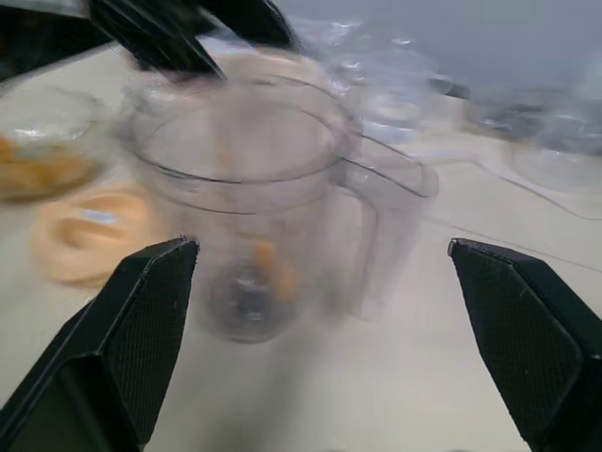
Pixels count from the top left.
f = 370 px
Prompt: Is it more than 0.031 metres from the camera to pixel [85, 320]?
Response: yes

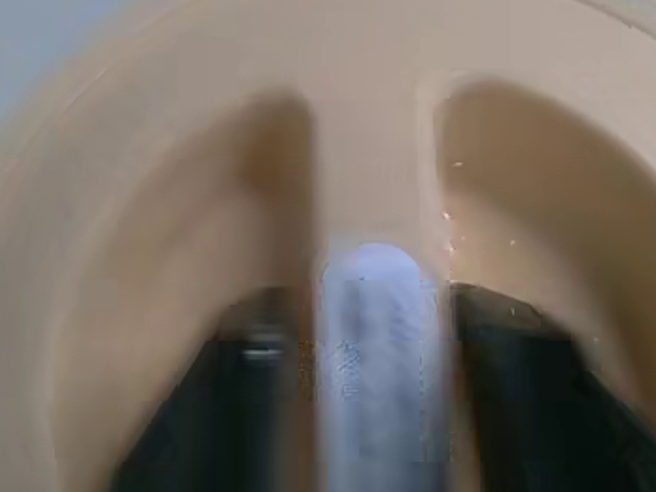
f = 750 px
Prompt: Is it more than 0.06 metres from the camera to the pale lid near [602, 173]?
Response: yes

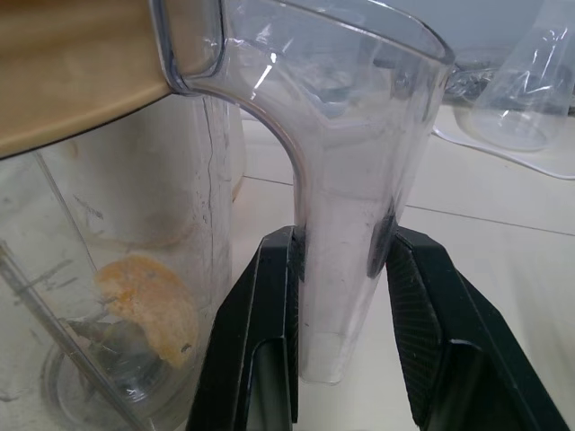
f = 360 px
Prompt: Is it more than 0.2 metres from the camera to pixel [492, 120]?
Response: yes

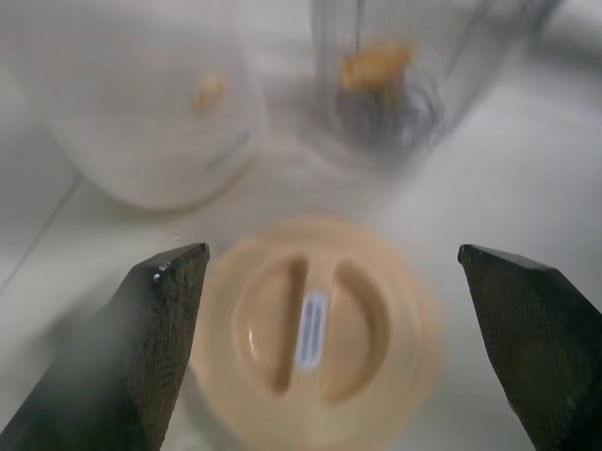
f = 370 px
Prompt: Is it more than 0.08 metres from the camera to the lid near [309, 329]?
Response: yes

